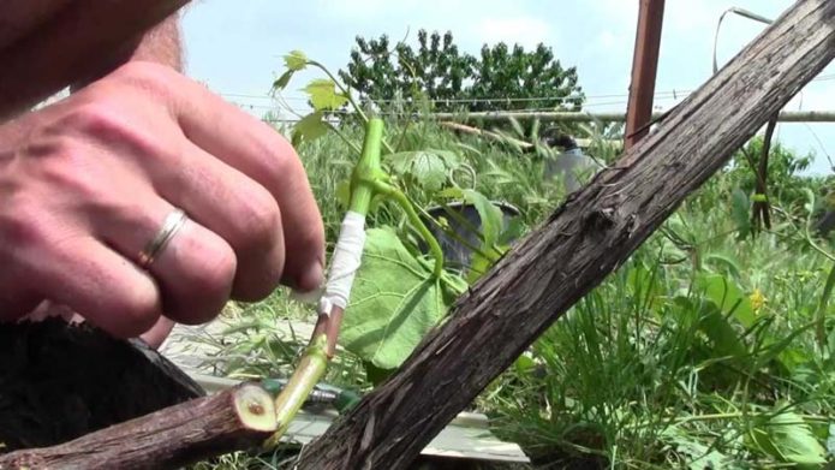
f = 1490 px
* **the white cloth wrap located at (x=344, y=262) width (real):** 1 cm
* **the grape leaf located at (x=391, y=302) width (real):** 6 cm
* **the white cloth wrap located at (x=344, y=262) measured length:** 3 cm
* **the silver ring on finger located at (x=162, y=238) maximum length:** 2 cm
